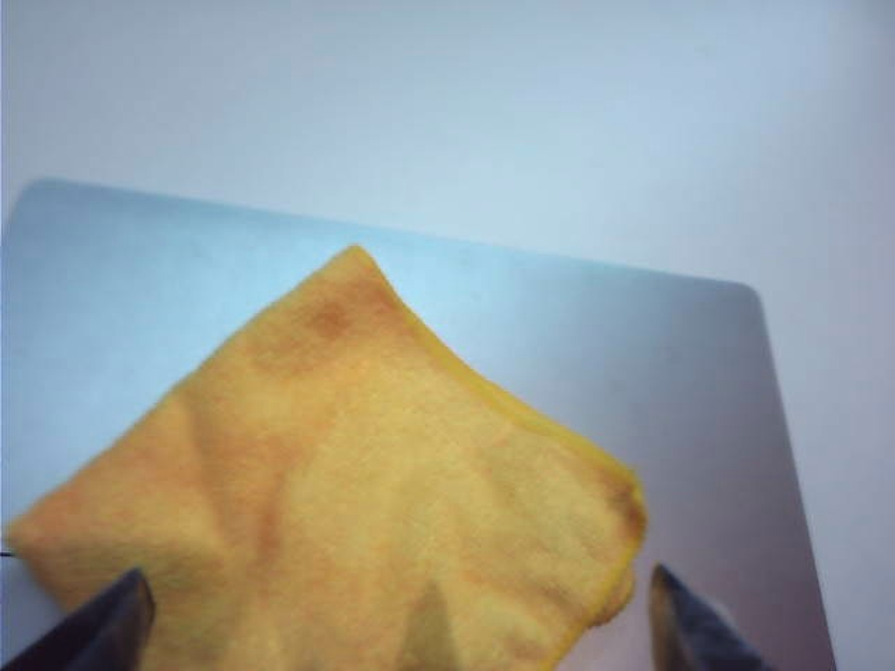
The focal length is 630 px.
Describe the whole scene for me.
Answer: A yellow cloth lies on a flat, silvery panel with rounded corners, which rests on a plain white surface. The tips of two dark fingers show at the bottom edge of the view.
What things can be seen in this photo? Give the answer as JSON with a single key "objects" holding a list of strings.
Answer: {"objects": ["yellow cloth", "flat silver panel with rounded corners", "white surface", "two dark gripper fingers"]}
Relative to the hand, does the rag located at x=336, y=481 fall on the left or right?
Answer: left
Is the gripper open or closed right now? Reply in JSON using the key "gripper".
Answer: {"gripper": "open"}
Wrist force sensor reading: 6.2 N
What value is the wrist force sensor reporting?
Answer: 6.2 N
